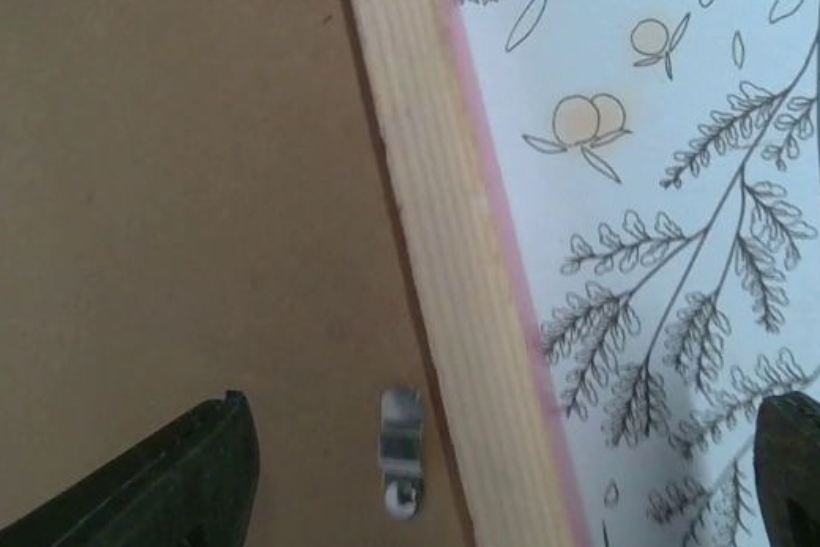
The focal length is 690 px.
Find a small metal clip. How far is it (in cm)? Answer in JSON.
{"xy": [401, 450], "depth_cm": 12.3}
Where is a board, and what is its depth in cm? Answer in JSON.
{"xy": [87, 161], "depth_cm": 14.1}
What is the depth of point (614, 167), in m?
0.126
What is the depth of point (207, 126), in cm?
13.6
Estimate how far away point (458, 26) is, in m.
0.132
